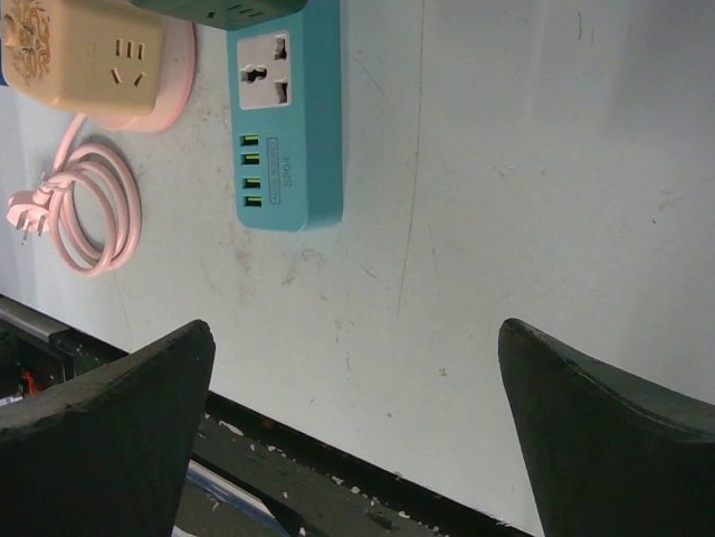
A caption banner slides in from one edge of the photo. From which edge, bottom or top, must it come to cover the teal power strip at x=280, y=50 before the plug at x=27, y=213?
top
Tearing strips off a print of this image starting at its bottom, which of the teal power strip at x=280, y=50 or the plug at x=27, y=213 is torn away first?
the plug
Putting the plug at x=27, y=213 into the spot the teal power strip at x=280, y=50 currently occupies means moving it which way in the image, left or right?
right
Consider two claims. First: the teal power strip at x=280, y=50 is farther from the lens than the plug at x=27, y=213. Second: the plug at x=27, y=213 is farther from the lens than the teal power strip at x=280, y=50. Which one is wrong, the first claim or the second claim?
the first claim
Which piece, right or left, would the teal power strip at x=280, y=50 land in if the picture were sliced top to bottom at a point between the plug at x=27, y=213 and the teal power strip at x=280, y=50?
right
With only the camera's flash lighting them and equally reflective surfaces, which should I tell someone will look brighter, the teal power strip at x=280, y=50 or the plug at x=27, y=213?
the teal power strip
